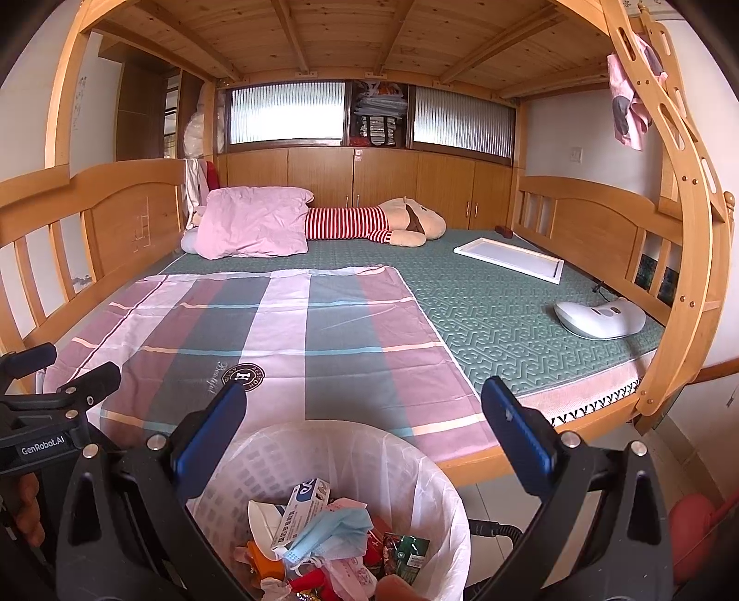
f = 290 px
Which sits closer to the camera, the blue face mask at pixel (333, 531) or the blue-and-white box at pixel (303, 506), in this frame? The blue face mask.
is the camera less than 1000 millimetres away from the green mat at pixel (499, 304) Yep.
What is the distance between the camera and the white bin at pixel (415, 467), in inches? Approx. 10.1 inches.
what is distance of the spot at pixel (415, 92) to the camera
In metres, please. Approx. 1.413 metres.
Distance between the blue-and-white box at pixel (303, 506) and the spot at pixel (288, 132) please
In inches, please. Approx. 71.7 inches.
